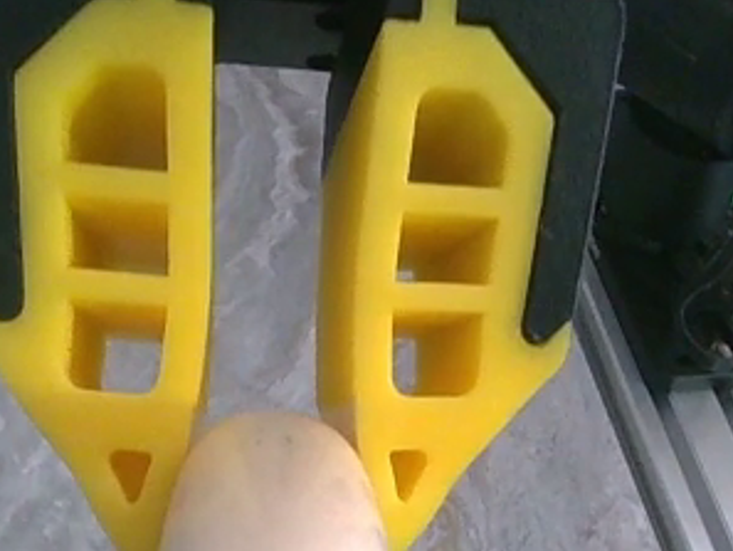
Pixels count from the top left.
Question: By how much does the camera's distance to the point at (603, 505) exceed its distance to the point at (378, 255)? A rough figure will do.
Answer: 0.27 m

Question: By how much does the camera's distance to the point at (610, 374) exceed its distance to the point at (90, 97)? A rough figure will do.
Answer: 0.32 m

Question: By how much does the camera's distance to the point at (233, 315) exceed its distance to the point at (401, 329)? A rough figure will do.
Answer: 0.31 m

Question: Could you estimate how far the point at (215, 445) is from the camera? A rough figure will do.
Answer: 0.09 m

Question: Not the pixel distance, the real one: how far is the point at (610, 374) from the point at (378, 255)? A rough figure will do.
Answer: 0.34 m

Question: What's the spatial distance between the point at (603, 505) and the point at (90, 97)? A rough figure will do.
Answer: 0.32 m

